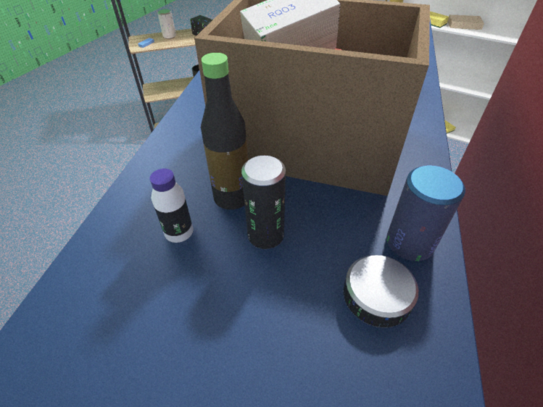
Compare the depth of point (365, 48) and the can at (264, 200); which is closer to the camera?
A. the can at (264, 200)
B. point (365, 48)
A. the can at (264, 200)

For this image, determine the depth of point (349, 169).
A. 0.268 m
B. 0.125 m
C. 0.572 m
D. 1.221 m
C. 0.572 m

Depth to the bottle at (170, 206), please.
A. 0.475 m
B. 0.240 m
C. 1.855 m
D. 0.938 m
A. 0.475 m

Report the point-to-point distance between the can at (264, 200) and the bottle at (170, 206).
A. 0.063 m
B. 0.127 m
B. 0.127 m

